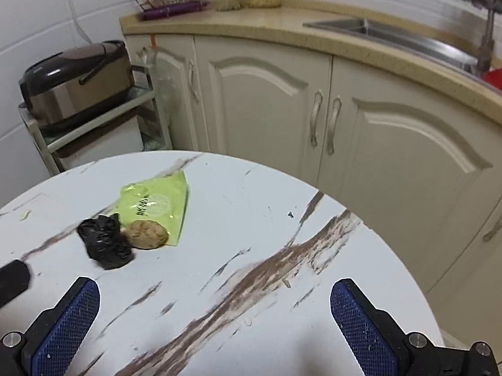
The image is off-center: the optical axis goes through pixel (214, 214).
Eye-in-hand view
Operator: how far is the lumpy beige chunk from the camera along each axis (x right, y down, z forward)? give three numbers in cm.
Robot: (-5.3, 2.7, 22.8)
